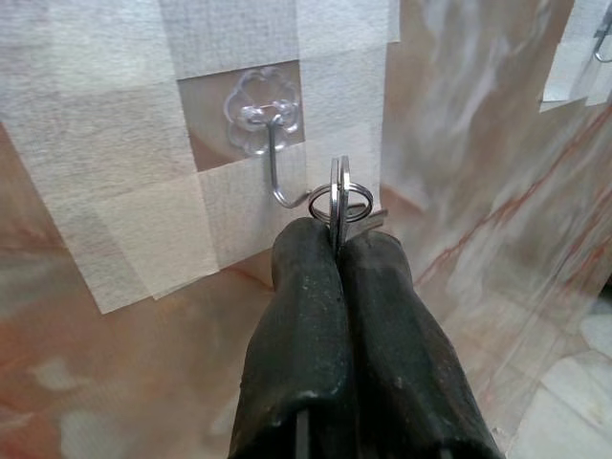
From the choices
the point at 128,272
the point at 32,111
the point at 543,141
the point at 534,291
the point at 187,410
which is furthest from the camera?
the point at 534,291

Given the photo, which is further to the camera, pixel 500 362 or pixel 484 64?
pixel 500 362

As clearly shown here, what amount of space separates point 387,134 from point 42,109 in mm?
105

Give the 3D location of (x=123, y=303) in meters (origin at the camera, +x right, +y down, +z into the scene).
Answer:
(-0.053, 0.022, 0.112)

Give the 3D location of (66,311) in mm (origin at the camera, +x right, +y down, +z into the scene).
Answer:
(-64, 22, 103)

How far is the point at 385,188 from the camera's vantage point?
157 millimetres

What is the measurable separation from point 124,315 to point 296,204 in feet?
0.204

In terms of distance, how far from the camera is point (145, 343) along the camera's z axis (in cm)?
12.3

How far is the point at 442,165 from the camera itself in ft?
0.570

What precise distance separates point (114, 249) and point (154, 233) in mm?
11

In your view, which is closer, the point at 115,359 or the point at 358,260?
the point at 358,260

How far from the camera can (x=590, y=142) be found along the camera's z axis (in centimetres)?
27.7

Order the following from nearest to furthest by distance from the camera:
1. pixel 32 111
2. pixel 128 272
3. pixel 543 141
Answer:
pixel 32 111 < pixel 128 272 < pixel 543 141

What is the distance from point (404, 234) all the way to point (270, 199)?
0.084 m

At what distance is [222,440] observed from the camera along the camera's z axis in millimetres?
176

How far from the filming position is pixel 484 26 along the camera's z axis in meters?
0.146

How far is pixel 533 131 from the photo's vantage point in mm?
212

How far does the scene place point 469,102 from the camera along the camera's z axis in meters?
0.164

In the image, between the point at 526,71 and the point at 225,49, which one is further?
the point at 526,71

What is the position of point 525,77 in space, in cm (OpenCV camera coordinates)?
(10.3, -7.1, 18.0)

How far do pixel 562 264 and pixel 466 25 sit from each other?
1.170ft

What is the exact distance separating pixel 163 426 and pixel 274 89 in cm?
12.9

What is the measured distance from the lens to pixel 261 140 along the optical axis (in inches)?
4.41
